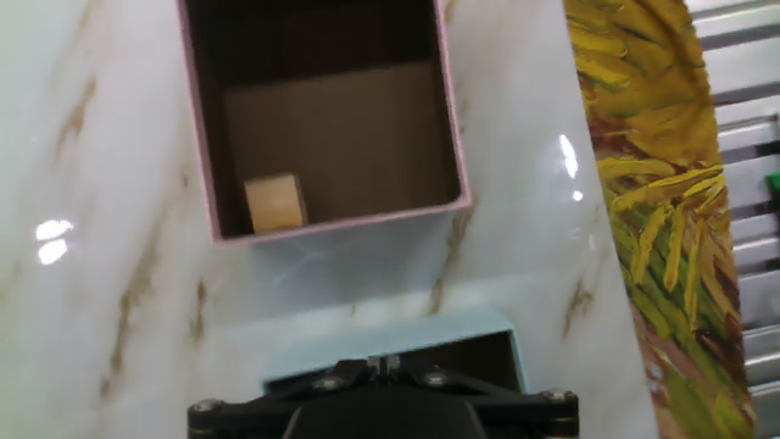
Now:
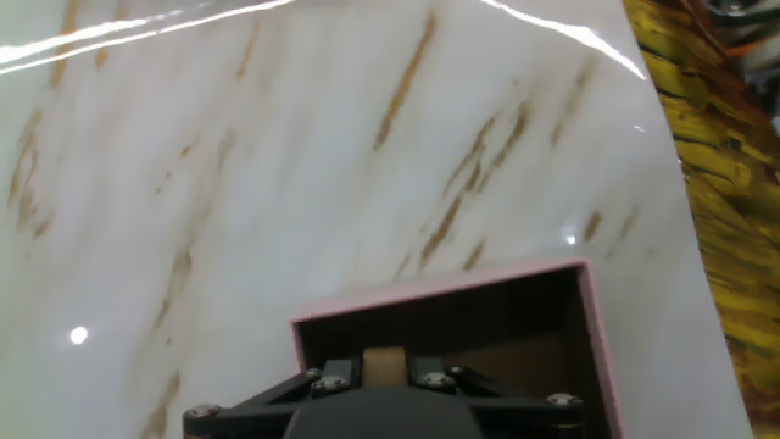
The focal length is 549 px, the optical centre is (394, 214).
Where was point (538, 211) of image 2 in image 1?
out of view
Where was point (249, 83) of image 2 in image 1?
out of view
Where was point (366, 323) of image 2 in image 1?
[260, 49]
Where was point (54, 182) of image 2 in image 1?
out of view
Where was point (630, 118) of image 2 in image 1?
out of view
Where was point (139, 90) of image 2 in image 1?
out of view
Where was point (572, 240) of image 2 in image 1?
out of view
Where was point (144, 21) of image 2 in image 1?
out of view
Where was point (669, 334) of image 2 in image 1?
[528, 72]
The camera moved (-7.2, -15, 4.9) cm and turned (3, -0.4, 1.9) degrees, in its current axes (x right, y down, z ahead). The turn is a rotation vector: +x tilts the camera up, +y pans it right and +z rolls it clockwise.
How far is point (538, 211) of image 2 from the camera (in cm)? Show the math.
Match in image 1: out of view, so can't triangulate
Depth by eye ~ 33.0 cm
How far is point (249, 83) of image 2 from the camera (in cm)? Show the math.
Match in image 1: out of view, so can't triangulate
Depth by eye ~ 33.0 cm
